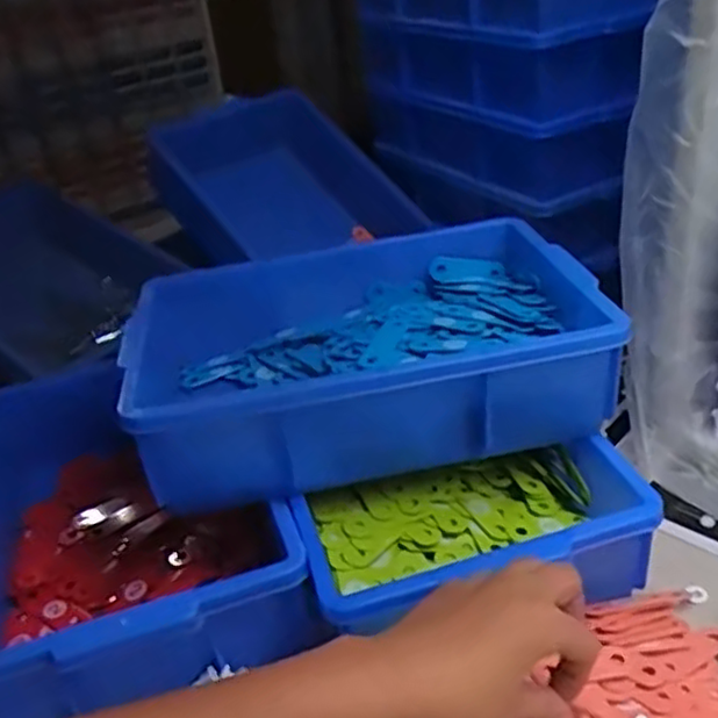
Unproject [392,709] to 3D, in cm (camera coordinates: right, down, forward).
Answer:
(1.6, 16.9, 36.6)

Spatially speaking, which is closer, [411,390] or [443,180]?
[411,390]

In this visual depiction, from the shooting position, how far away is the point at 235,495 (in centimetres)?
56.7

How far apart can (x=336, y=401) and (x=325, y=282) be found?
0.833 ft

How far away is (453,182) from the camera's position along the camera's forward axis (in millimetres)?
958

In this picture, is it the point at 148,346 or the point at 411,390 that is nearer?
the point at 411,390

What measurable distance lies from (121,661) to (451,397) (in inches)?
11.16

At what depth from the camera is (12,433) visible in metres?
0.809

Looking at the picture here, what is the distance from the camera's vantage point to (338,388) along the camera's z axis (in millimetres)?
525

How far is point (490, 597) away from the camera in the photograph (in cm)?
41.7

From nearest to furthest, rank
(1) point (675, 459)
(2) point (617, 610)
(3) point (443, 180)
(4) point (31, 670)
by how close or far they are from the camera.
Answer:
(4) point (31, 670) → (2) point (617, 610) → (1) point (675, 459) → (3) point (443, 180)

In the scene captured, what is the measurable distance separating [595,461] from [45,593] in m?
0.466

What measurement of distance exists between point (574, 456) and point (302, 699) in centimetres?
35.4

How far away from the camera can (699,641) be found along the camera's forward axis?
53.0 centimetres

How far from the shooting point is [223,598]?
502 millimetres

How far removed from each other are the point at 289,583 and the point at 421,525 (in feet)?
0.414

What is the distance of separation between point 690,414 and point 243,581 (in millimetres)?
431

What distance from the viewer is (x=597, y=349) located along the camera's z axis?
54.5cm

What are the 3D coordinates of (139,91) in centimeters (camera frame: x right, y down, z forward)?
(-55.1, -67.4, 191.6)

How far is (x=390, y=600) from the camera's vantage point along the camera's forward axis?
0.479m

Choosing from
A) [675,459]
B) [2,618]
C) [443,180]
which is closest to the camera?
[2,618]

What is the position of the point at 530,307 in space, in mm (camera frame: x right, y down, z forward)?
(152, -46, 675)

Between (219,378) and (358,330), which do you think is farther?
(219,378)
